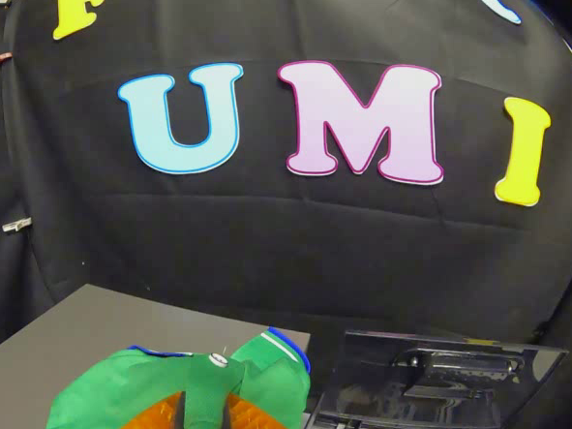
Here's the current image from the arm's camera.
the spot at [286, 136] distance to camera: 30 inches
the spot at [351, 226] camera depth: 32 inches
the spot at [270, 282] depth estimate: 36 inches
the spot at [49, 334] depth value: 14 inches
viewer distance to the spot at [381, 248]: 33 inches
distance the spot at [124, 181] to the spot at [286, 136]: 19 inches
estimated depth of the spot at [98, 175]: 34 inches
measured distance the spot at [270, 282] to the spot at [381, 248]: 14 inches
